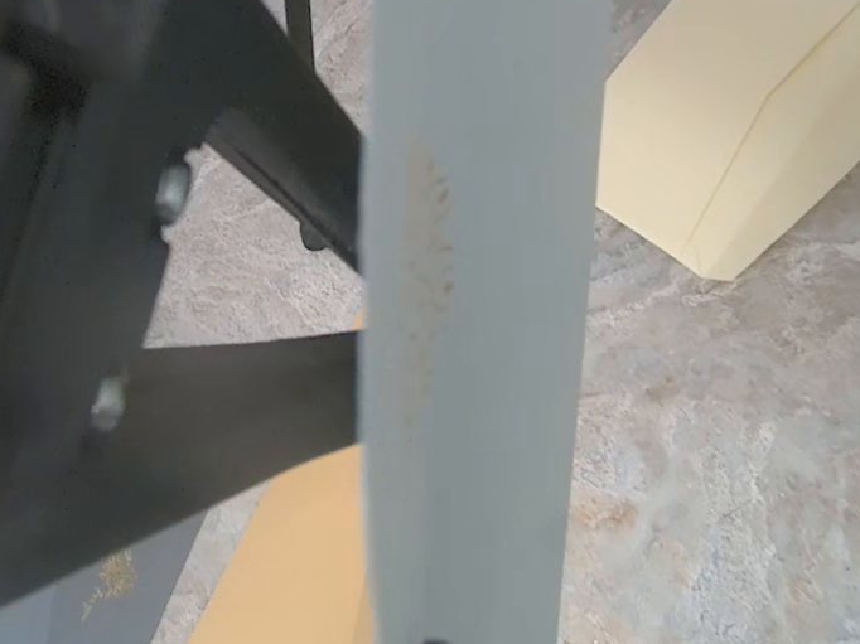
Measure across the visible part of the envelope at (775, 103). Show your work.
Actual size ≈ 14.0 cm
Edges: (662, 13), (853, 166)
Apparent size = √((853 - 662)² + (166 - 13)²) = 245 px
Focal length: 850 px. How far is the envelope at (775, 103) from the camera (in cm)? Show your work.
Depth = focal length × actual size / apparent size = 850 × 14.0 / 245 = 48.6 cm
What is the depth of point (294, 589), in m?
0.422
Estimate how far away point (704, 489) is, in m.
0.410
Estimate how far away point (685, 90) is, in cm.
50.9
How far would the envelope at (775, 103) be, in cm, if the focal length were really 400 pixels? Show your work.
Depth = focal length × actual size / apparent size = 400 × 14.0 / 245 = 22.9 cm
